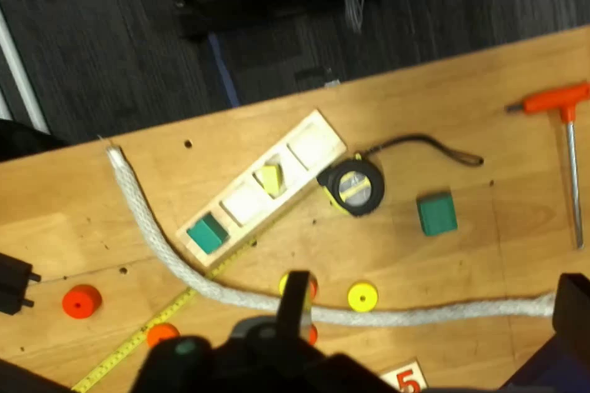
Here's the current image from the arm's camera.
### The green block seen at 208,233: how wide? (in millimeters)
34mm

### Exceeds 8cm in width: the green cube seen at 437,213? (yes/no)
no

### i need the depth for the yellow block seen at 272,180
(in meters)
0.508m

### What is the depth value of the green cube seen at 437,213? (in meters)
0.518m

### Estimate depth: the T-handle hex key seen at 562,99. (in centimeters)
50.0cm

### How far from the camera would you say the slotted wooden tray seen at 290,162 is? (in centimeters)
52.1cm

